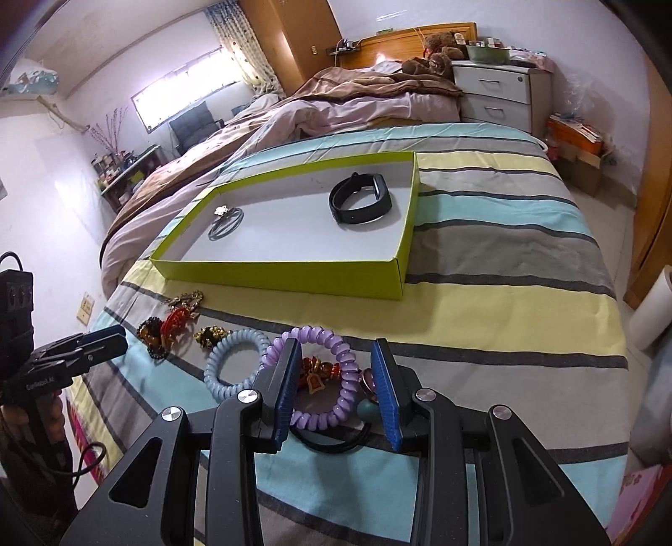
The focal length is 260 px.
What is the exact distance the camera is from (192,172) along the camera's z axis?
79.4cm

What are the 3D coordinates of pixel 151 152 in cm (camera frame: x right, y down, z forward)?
(-182.5, -130.3, 187.2)

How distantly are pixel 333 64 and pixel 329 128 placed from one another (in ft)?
5.74

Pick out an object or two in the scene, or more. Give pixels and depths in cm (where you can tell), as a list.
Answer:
- lime-green box (272, 278): 17.9 cm
- blue coil tie (235, 365)
- black wristband (360, 202)
- black hair tie (336, 445)
- purple coil tie (313, 380)

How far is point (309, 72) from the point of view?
1795 mm

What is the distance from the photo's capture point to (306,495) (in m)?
0.09

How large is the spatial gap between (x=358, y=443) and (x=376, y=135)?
0.40m

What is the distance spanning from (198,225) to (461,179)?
32.5 centimetres

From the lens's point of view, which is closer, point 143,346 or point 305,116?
point 143,346

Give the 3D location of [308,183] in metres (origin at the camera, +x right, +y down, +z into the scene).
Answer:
(-0.030, -0.113, 0.281)

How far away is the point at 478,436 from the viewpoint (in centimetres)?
6.1

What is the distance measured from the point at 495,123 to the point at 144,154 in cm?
294.5

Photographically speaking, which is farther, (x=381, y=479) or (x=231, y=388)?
(x=231, y=388)

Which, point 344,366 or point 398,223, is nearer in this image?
point 344,366

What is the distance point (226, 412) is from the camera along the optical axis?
0.07 meters

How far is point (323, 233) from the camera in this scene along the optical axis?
221mm

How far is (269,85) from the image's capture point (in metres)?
2.16

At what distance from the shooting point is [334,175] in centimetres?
26.4
